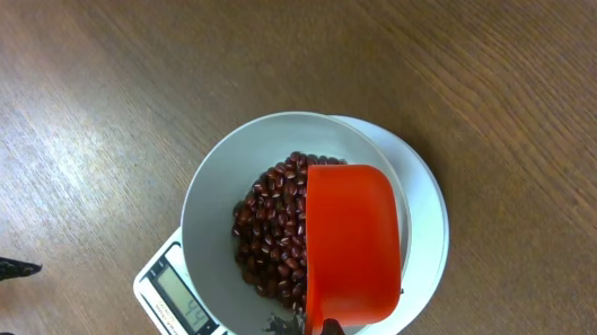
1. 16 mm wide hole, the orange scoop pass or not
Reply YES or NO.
NO
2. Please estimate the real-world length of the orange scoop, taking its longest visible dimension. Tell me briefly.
50 mm.
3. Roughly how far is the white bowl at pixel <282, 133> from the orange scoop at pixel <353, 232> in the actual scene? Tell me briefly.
I'd say 111 mm.
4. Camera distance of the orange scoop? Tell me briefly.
It's roughly 108 mm from the lens.
